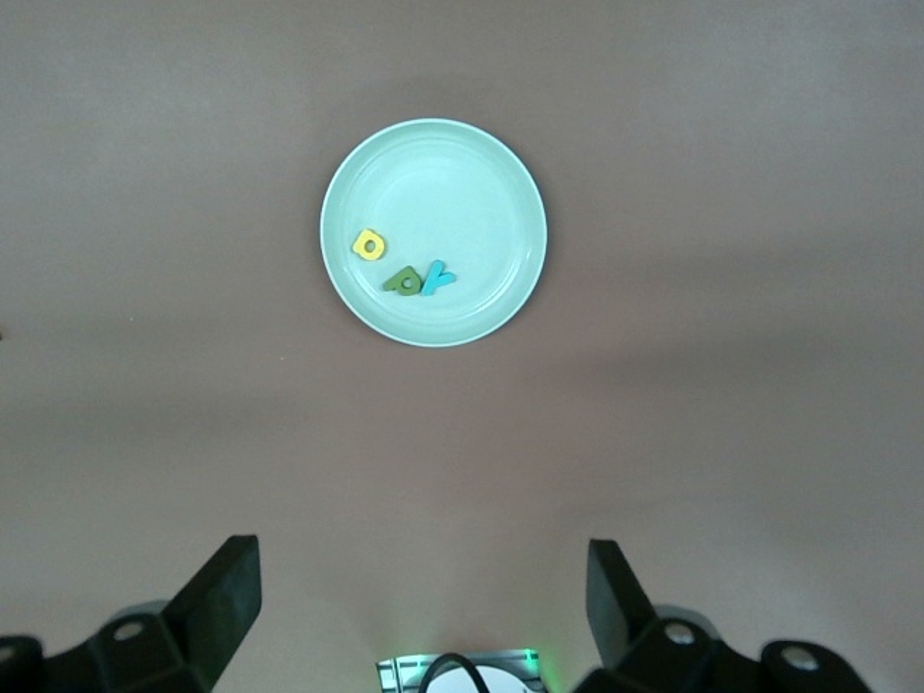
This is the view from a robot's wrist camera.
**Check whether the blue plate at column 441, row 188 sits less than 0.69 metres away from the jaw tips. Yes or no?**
Yes

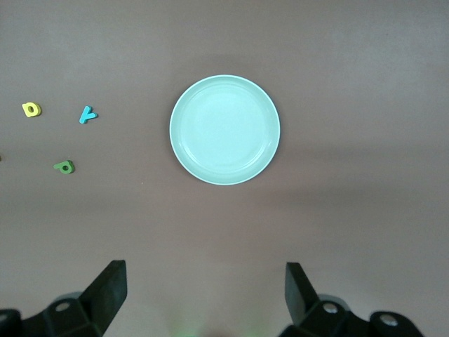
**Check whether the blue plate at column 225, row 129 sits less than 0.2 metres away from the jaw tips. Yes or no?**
No

